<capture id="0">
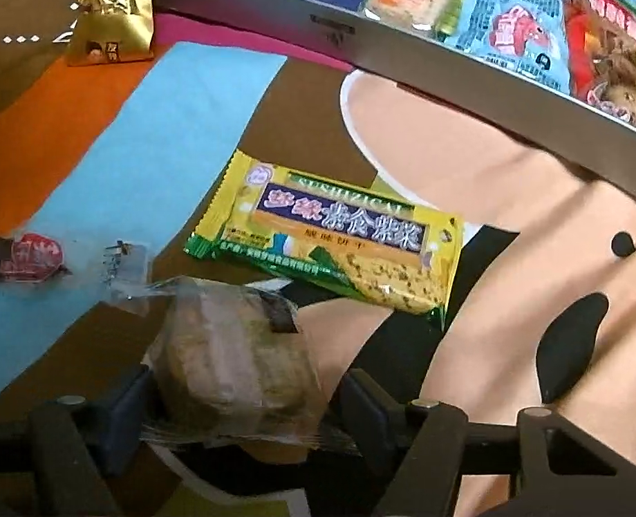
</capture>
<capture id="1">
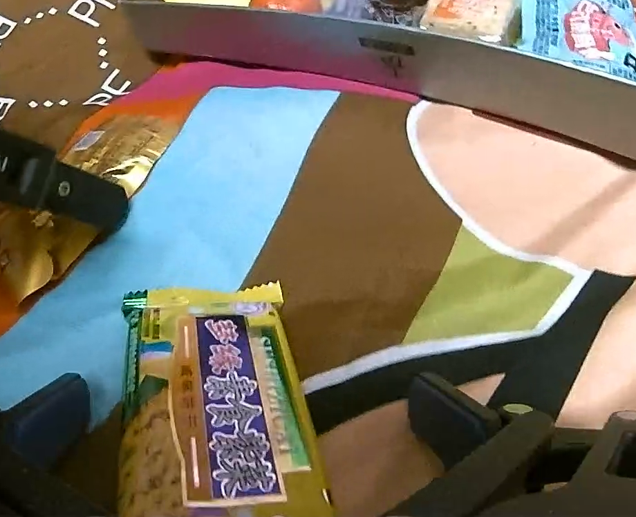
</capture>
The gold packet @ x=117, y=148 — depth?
218mm
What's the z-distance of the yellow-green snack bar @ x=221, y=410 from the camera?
130mm
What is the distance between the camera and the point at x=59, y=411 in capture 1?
105mm
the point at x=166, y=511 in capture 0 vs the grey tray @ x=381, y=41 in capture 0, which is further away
the grey tray @ x=381, y=41 in capture 0
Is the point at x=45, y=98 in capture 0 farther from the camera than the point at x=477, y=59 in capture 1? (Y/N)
Y
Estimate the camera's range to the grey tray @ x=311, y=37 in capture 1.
206mm
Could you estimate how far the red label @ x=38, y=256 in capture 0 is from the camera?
182mm
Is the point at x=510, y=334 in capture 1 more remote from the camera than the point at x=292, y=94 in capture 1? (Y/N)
N
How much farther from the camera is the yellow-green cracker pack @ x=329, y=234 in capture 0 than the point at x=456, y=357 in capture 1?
51mm
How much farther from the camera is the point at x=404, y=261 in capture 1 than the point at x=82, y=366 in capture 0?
25mm
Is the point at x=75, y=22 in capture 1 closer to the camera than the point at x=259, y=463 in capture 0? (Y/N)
N
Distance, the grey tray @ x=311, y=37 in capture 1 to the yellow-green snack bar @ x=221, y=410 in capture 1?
156mm
